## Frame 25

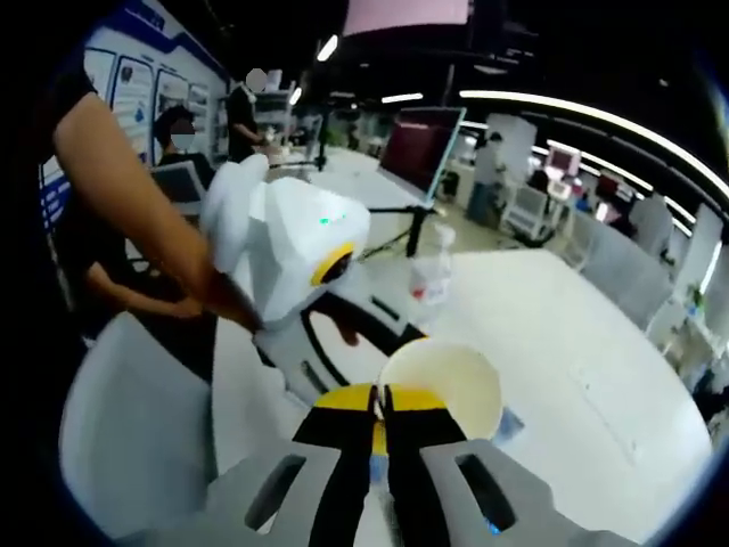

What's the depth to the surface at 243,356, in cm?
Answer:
around 30.3cm
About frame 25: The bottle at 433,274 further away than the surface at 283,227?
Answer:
yes
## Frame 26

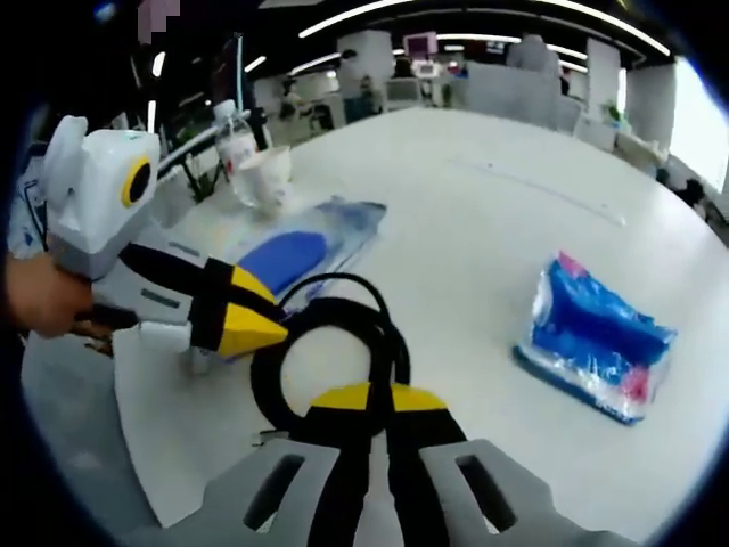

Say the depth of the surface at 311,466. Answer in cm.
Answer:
around 4.8cm
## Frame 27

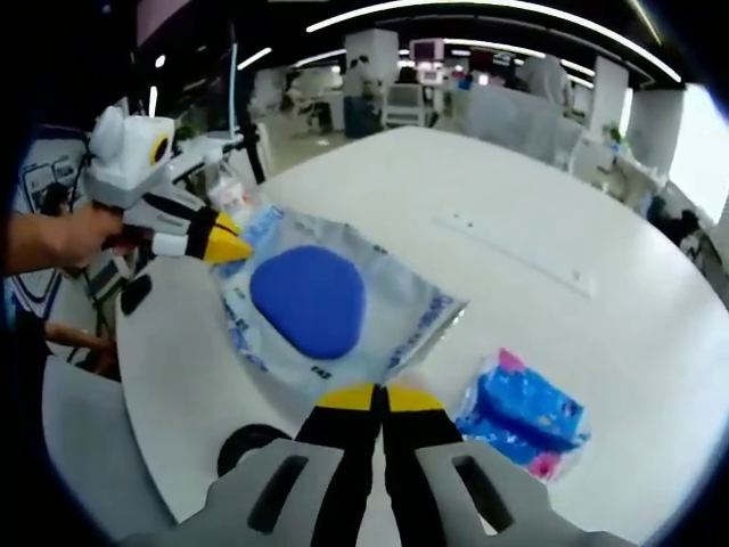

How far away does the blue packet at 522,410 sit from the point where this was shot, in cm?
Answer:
around 15.3cm
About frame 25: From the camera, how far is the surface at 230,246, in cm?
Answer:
around 8.6cm
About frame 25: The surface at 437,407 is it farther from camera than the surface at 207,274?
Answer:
no
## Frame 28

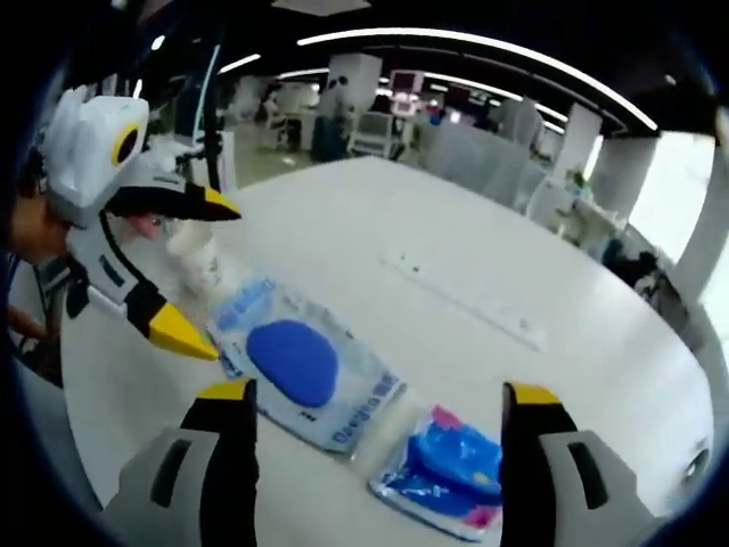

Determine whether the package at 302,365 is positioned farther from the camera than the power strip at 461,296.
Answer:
no
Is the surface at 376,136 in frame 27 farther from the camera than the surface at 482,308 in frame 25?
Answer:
yes
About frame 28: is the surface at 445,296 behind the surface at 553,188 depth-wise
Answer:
no
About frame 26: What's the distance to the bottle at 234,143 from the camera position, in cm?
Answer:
around 26.3cm
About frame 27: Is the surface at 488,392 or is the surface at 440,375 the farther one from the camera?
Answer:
the surface at 440,375
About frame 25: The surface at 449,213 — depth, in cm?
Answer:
around 369.1cm
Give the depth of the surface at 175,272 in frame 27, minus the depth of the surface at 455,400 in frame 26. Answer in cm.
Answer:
22.3cm
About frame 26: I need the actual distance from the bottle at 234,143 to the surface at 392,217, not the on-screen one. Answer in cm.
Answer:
around 25.4cm
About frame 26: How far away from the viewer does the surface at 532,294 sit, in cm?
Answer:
around 16.0cm
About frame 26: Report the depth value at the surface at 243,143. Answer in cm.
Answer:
around 27.1cm
